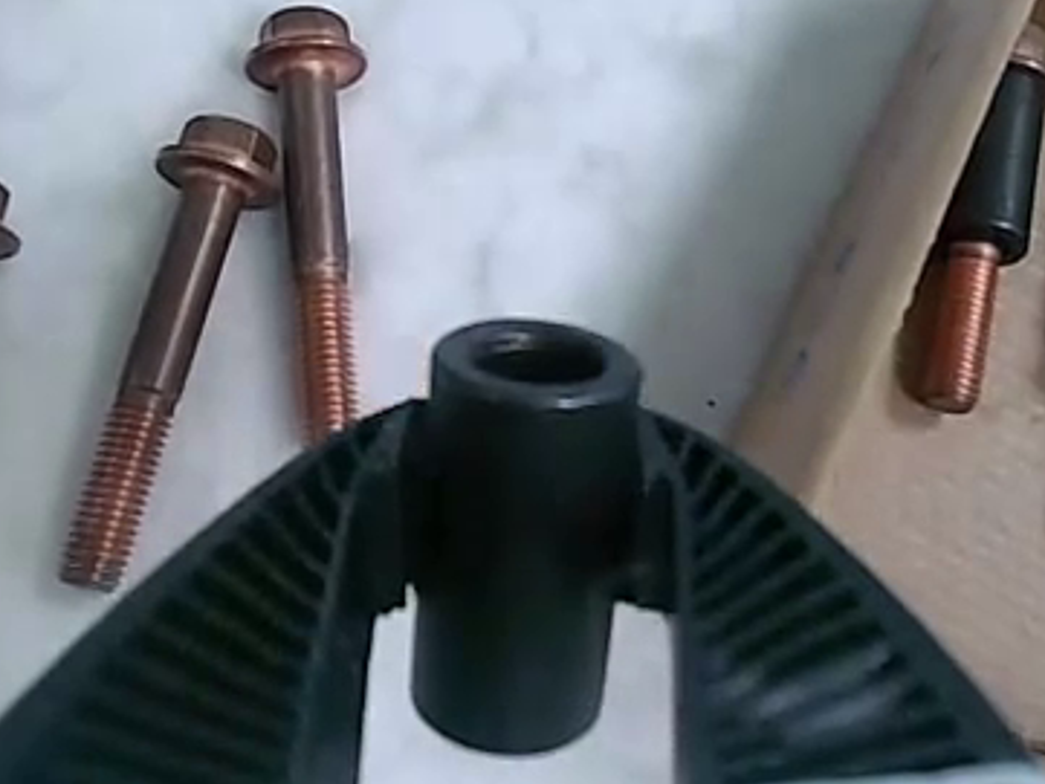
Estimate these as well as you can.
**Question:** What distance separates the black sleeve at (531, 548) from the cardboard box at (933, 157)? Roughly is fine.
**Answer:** 4 in

